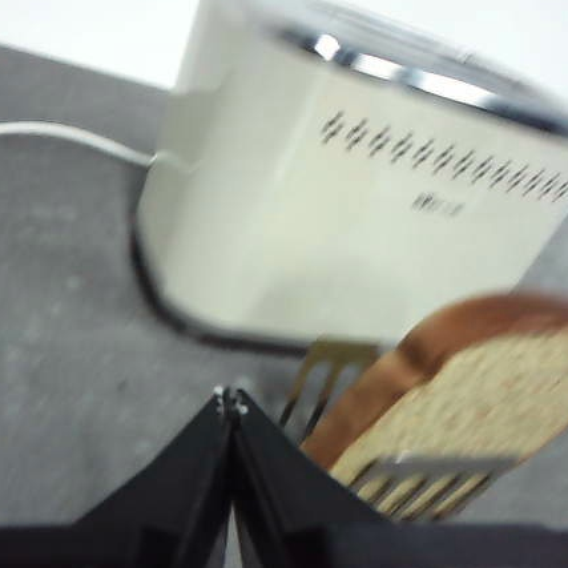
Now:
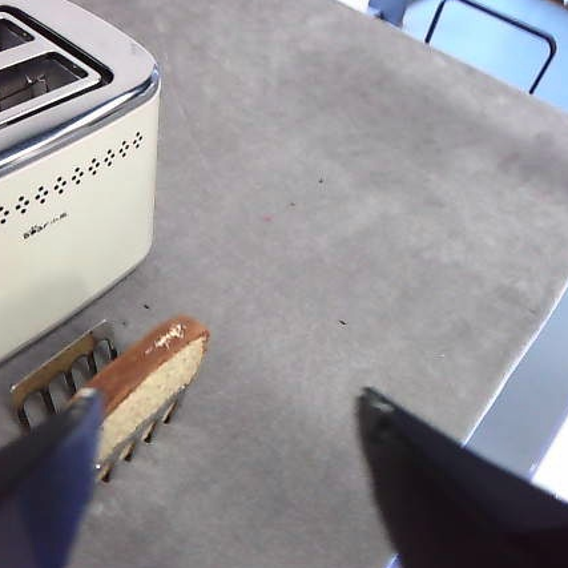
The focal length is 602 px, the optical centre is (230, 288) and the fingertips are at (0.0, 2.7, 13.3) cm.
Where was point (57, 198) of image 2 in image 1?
[469, 182]
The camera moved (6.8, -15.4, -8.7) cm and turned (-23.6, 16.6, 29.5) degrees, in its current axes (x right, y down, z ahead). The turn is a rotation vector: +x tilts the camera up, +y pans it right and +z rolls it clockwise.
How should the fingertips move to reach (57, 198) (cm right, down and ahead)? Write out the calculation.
Match in image 1: (469, 182)
Lens distortion: small
Without the rotation = (469, 182) rotated by (23.6, -16.6, -29.5) degrees = (154, -168)
Parallax in y = -168 − 198 = -366 px
Pixels from centre = -168 − 288 = -456 px
Depth = (focal length × move down − pixels from centre × move ahead) / parallax = (602 × (-15.4) − (-456) × (-8.7)) / (-366) = (-9270.8 − 3967.2) / (-366) = -13238 / (-366) = 36.2 cm
Right of the camera = (x − centre x) × depth / focal length = (57 − 230) × 36.2 / 602 = -10.4 cm
Down from the camera = (y − centre y) × depth / focal length = (198 − 288) × 36.2 / 602 = -5.4 cm
Offset = (right, down, depth) − fingertips = (-10.4, -5.4, 36.2) − (0.0, 2.7, 13.3) = (-10.4, -8.1, 22.9) cm
Is that point where the fingertips would close? no
